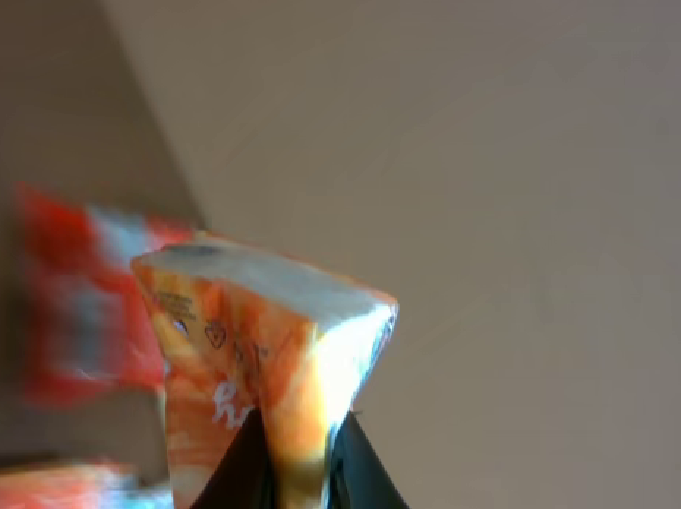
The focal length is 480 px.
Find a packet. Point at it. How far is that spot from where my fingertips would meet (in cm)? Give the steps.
Where the fingertips would meet: at (300, 431), depth ≈ 9.5 cm
Packet: at (92, 350), depth ≈ 20.8 cm
Forward = object depth − fingertip depth = 20.8 − 9.5 = 11.3 cm
Right of the fingertips ≈ -9.2 cm
Down from the fingertips ≈ 0.6 cm
Distance = √(forward² + right² + down²) = √(11.3² + (-9.2)² + 0.6²) = 14.6 cm
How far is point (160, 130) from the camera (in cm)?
33.0
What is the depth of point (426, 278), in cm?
38.6
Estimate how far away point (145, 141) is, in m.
0.318
